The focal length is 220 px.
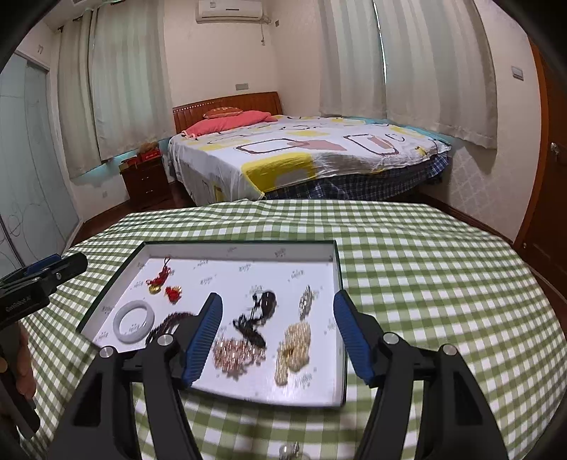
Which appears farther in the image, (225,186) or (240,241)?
(225,186)

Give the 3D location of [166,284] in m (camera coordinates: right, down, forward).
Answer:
(-0.168, 0.063, 0.296)

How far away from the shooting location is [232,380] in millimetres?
177

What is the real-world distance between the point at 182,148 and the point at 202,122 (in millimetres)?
737

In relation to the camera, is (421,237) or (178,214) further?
(178,214)

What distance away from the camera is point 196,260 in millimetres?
336

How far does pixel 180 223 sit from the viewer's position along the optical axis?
1.439ft

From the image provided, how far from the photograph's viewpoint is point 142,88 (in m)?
1.521

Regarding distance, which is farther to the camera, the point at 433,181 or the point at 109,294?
the point at 433,181

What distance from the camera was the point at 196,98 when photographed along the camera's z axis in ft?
6.522

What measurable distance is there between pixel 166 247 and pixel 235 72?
108.01 inches

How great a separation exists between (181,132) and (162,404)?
2.510 meters

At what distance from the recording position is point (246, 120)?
1904mm

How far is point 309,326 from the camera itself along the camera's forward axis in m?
0.210

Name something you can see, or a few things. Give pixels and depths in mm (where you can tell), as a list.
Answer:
- cream pearl strand (294, 349)
- black corded pendant (259, 315): 240 mm

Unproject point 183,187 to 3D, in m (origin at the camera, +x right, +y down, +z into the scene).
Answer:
(-1.039, -0.618, 2.216)

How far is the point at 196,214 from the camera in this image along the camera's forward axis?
0.478 meters

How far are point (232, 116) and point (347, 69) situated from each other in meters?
1.214
